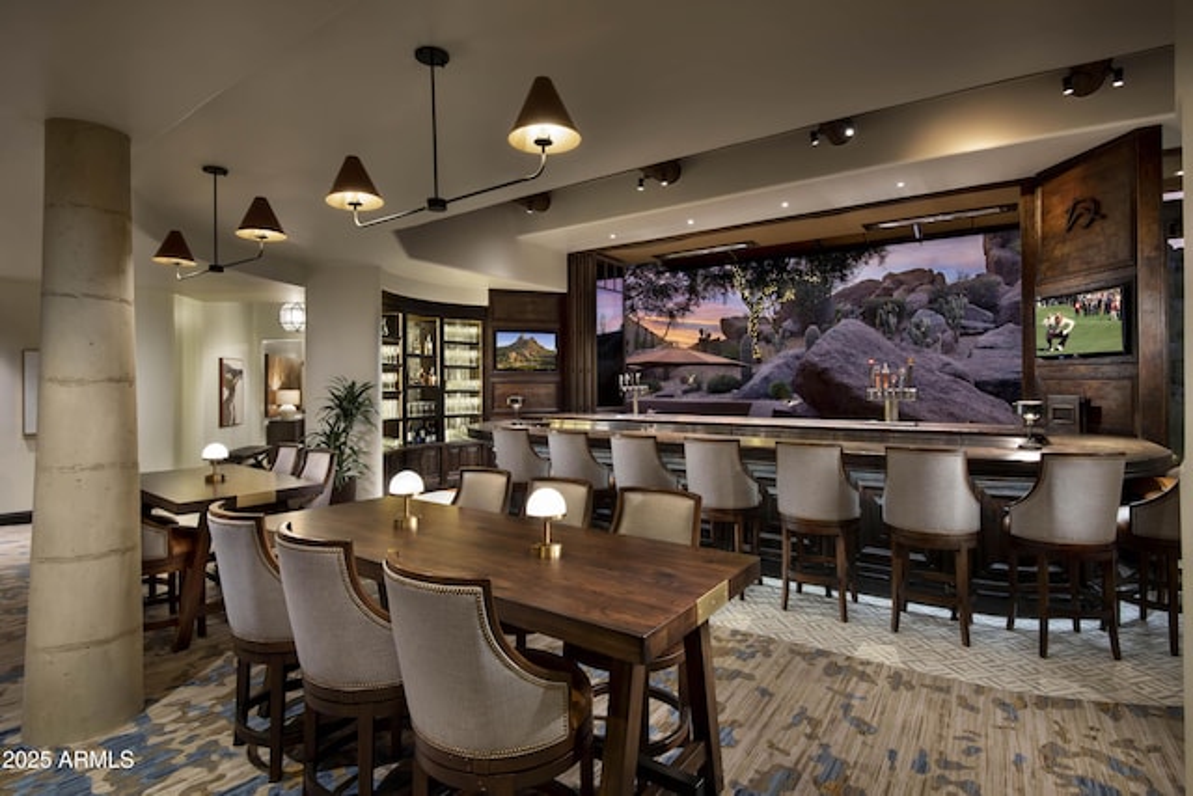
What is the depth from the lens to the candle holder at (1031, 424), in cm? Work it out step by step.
Opposite edges: (1030, 400), (1033, 449)
Physical span across the line of sight ≈ 35.5 cm
Apparent span = √((1033 - 1030)² + (449 - 400)²) = 49 px
Focal length ≈ 620 px
Distance = focal length · physical span / apparent span = 620 · 35.5 / 49 = 449.2 cm
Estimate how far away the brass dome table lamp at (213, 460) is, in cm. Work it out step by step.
Opposite edges: (215, 442), (215, 483)
Physical span across the line of sight ≈ 29.5 cm
Apparent span = 483 - 442 = 41 px
Distance = focal length · physical span / apparent span = 620 · 29.5 / 41 = 446.1 cm
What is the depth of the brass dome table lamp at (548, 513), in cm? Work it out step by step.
Opposite edges: (546, 486), (546, 558)
Physical span across the line of sight ≈ 26.6 cm
Apparent span = 558 - 486 = 72 px
Distance = focal length · physical span / apparent span = 620 · 26.6 / 72 = 229.1 cm
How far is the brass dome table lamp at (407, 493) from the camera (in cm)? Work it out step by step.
Opposite edges: (409, 470), (399, 528)
Physical span across the line of sight ≈ 27.3 cm
Apparent span = √((409 - 399)² + (528 - 470)²) = 59 px
Distance = focal length · physical span / apparent span = 620 · 27.3 / 59 = 286.9 cm
